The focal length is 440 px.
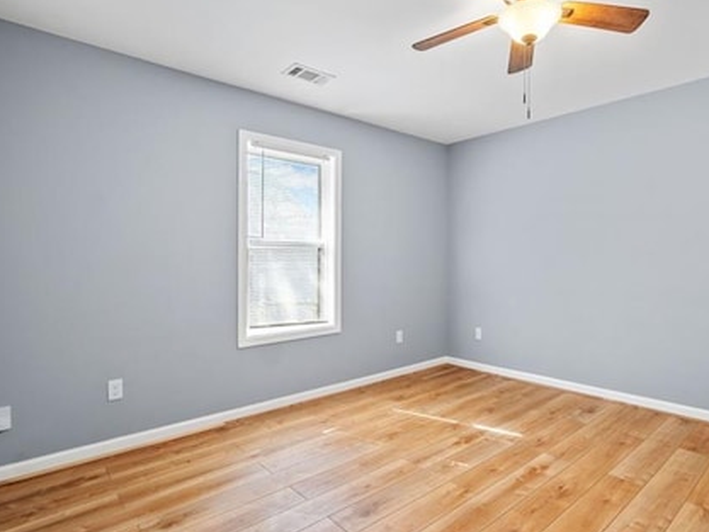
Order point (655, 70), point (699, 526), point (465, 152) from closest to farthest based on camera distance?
point (699, 526)
point (655, 70)
point (465, 152)

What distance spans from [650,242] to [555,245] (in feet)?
2.71

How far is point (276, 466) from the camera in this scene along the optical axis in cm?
260

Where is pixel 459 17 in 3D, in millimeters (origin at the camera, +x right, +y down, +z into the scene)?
(593, -1351, 2354)

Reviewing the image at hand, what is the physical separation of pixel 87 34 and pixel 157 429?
95.8 inches

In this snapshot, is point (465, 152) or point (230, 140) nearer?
point (230, 140)

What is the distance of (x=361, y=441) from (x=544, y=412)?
1.45 meters

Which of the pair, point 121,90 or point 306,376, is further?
point 306,376

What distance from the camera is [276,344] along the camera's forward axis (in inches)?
145

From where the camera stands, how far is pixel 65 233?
289 cm

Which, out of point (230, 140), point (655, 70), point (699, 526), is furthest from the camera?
point (230, 140)

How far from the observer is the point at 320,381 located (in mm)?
3904

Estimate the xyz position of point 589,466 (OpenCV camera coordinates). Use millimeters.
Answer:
(1348, 1152, 2282)

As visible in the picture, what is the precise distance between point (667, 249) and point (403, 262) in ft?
7.85

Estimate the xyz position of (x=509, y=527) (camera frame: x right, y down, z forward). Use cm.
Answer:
(69, 116, 181)

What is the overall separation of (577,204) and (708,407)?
6.17 ft

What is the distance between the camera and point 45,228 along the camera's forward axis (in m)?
2.84

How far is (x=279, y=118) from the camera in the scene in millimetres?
3730

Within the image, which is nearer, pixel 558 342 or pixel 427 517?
pixel 427 517

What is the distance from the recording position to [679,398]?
9.57ft

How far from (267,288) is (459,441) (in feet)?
6.44

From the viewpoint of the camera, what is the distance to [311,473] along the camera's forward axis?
248 centimetres

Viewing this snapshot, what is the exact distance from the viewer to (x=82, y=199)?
294 cm
